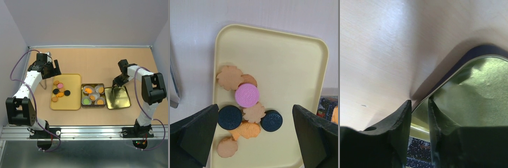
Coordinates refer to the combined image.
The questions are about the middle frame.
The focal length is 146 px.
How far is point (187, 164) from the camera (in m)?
0.09
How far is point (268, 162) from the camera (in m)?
0.34
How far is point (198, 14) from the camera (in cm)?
22.8
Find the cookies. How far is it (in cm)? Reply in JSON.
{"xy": [255, 108], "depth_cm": 28.0}
